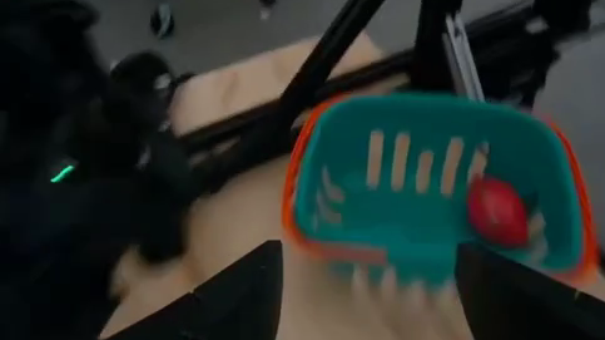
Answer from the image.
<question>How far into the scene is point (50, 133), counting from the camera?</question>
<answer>9.2 in</answer>
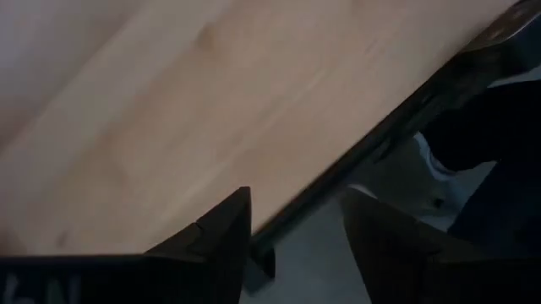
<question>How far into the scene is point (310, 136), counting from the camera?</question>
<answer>9.1 in</answer>
